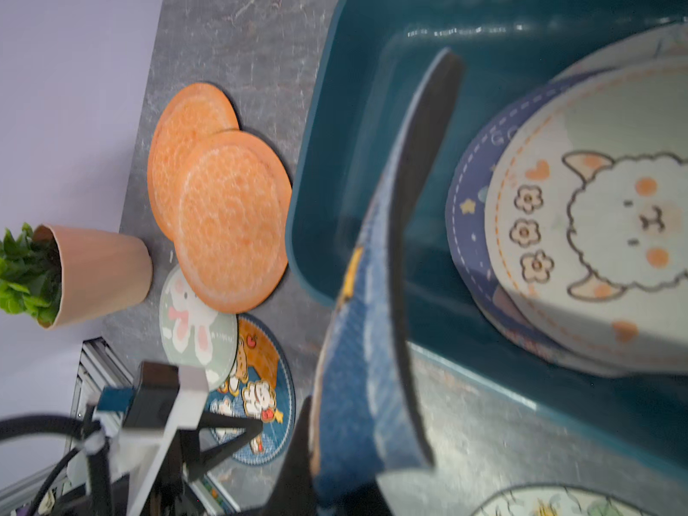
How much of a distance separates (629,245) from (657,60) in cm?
10.7

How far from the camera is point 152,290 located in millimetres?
450

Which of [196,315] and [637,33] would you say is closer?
[637,33]

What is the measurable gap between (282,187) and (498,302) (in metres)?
0.229

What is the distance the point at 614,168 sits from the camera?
19.6cm

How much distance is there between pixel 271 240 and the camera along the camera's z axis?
32.6cm

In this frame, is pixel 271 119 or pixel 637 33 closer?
pixel 637 33

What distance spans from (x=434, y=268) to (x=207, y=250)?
0.934 feet

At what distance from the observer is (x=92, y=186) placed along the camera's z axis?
463 millimetres

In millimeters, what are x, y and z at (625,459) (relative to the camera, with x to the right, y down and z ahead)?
(187, 126, 213)

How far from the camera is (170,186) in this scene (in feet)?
1.334

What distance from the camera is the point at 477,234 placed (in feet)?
0.771

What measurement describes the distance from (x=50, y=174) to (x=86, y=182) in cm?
4.5

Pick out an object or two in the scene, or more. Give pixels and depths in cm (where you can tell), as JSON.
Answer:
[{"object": "blue printed coaster", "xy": [371, 356]}, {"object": "pale green bunny coaster", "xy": [192, 320], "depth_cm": 39.9}, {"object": "cream llama coaster", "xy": [621, 222], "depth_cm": 19.5}]

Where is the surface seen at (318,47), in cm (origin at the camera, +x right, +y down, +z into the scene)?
(-2.8, -20.6, 29.9)

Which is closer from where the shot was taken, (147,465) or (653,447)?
(653,447)

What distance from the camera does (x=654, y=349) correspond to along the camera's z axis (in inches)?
7.77

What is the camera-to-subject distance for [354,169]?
0.940ft
